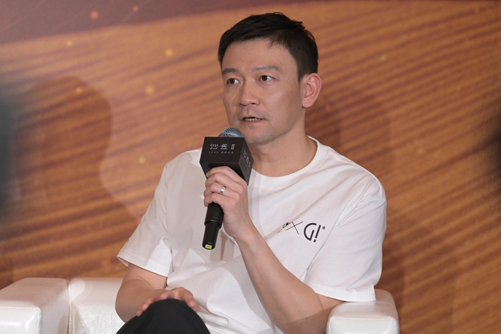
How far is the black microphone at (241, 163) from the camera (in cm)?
463.0
